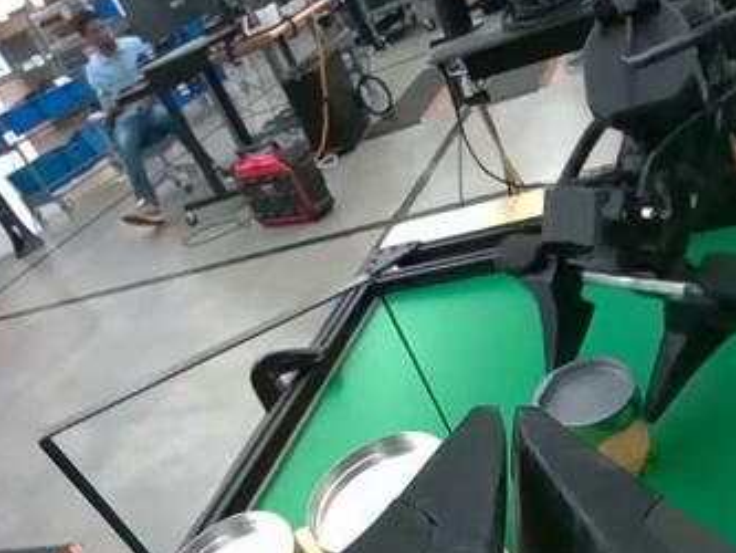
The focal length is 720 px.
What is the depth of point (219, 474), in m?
2.203
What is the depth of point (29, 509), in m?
2.457
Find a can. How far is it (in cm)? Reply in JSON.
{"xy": [584, 394], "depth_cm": 44.1}
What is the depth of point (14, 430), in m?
3.041
